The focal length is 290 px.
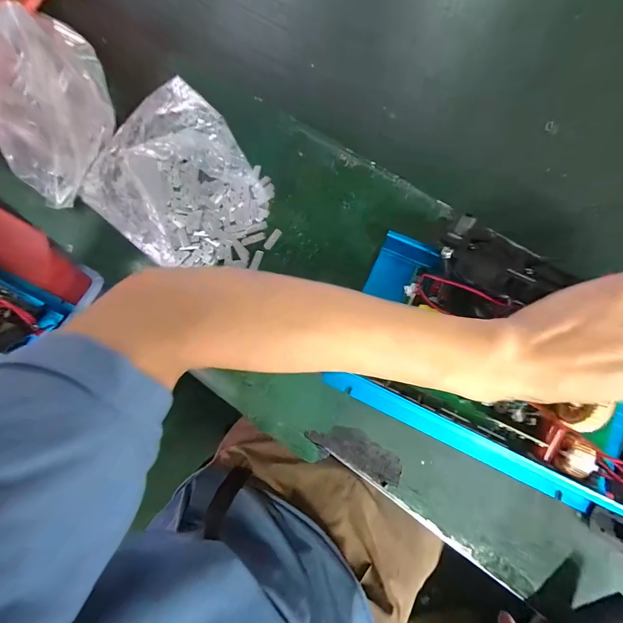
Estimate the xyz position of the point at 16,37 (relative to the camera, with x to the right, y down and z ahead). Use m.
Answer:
(-0.246, -0.229, 0.245)

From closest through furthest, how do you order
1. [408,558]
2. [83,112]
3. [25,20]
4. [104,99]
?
[25,20]
[83,112]
[104,99]
[408,558]

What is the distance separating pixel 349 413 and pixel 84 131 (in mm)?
418

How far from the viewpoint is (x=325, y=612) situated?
334 millimetres

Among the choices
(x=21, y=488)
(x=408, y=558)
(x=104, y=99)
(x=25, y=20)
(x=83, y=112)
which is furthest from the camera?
(x=408, y=558)

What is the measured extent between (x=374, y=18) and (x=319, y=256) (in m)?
0.397

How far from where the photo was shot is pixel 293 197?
333 mm

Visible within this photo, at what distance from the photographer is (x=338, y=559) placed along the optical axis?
1.207 feet

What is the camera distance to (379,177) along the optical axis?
0.328 metres

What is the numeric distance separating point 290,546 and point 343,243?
364 mm

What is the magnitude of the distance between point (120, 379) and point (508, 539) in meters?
0.349

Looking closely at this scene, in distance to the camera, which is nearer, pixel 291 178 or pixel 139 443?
pixel 139 443

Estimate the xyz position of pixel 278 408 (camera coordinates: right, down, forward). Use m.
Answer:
(-0.035, 0.101, 0.307)

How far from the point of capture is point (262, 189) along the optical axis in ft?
1.101

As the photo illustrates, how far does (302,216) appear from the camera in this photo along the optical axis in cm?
32.9

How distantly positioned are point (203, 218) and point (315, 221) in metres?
0.130

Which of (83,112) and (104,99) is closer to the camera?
(83,112)

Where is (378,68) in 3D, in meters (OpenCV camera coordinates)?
(0.104, -0.374, 0.452)

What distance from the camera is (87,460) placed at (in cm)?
13.3

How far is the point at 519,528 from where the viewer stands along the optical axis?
26.9 centimetres

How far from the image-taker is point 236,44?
39.0 centimetres

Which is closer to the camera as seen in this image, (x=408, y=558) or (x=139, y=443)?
(x=139, y=443)

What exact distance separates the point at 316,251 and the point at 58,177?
0.315 m
